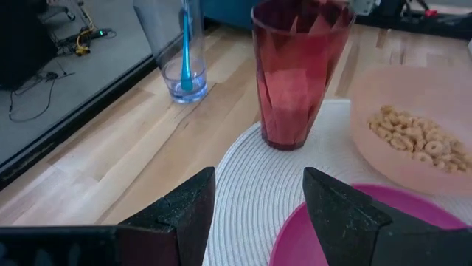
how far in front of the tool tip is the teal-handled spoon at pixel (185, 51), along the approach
9.5in along the approach axis.
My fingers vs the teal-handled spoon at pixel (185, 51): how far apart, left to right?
That's 3.2in to the left.
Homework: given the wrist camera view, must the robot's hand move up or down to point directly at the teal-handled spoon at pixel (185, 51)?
It's up.
